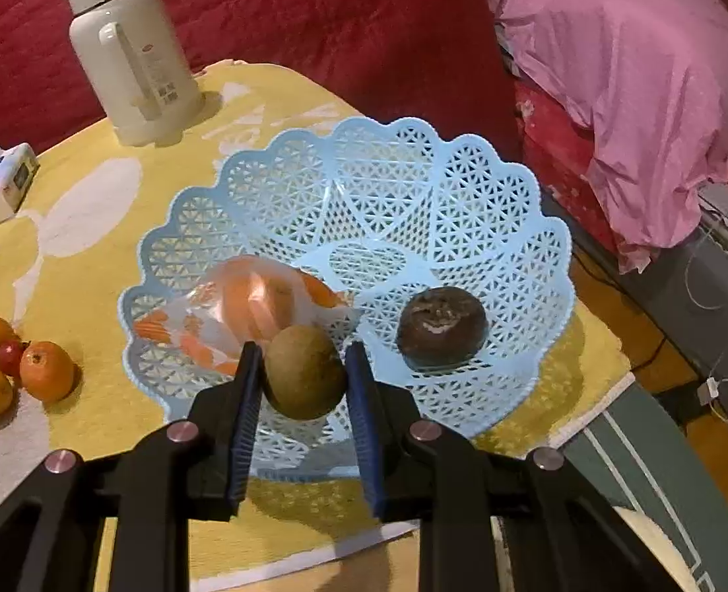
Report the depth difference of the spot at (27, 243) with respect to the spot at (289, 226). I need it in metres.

Around 0.061 meters.

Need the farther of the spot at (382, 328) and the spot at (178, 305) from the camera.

The spot at (382, 328).

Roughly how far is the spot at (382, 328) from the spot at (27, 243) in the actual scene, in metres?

Around 0.385 meters.

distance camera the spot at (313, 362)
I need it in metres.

Around 0.113 meters.

